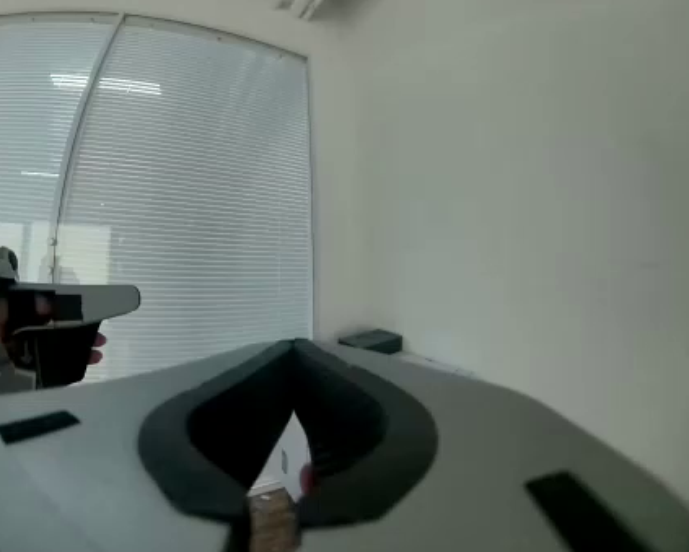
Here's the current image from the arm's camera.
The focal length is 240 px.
**Question:** Note to self: check how much farther the surface at (367,139) is from the camera than the surface at (126,85). Give it in centimetres.
**Answer:** 60.9 cm

**Question:** what is distance between the surface at (403,217) and the surface at (256,152)
Give it in centimetres.
**Answer:** 74.0 cm

**Question:** Quick one: depth of the surface at (256,152), in centimetres?
**Answer:** 98.9 cm

**Question:** Estimate the true distance between the surface at (355,7) and the surface at (90,51). Give it in centimetres.
**Answer:** 170.4 cm

**Question:** Based on this photo, what's the distance between the surface at (406,144) and the surface at (126,85), in centimetres?
**Answer:** 132.7 cm

